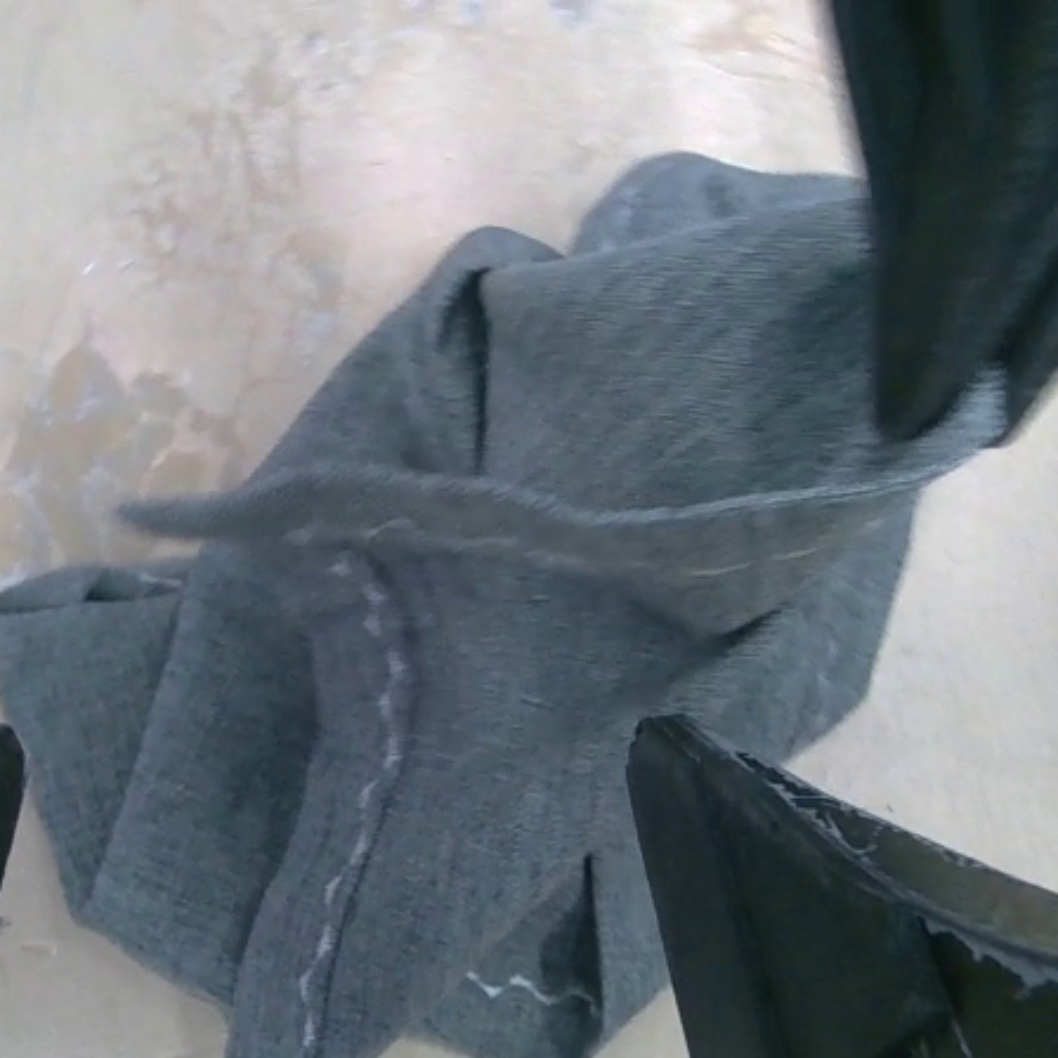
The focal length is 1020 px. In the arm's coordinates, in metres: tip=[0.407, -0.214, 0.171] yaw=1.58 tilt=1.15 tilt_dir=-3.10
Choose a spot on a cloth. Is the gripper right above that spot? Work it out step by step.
Cloth: pixel (433, 867)
Spot straight below the gripper: (390, 812)
Error right in the picture ≈ 0.010 m
Error up in the picture ≈ -0.013 m
Picture right, in the arm's axes = (cos(yaw), sin(yaw)) = (cos(1.58), sin(1.58)) = (-0.009, 1.000)
Picture up, in the arm's axes = (-sin(yaw), cos(yaw)) = (-1.000, -0.009)
Move = error right · picture right + error up · picture up = 0.010 · (-0.009, 1.000) + (-0.013) · (-1.000, -0.009) = (0.013, 0.010) m
Goal = tip + move = (0.407, -0.214) + (0.013, 0.010) = (0.420, -0.204) m
Length of the move = √(0.013² + 0.010²) = 0.016 m
Lined up (within 0.02 m)? 0.016 < 0.02, so yes
